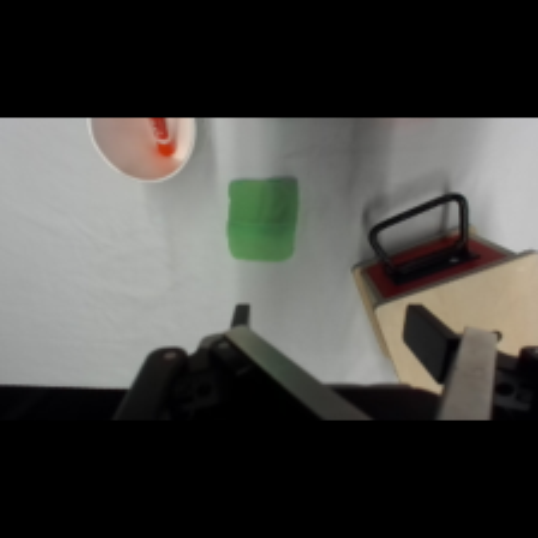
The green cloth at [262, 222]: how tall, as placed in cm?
4.5 centimetres.
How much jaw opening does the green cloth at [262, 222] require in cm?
7.2 centimetres.
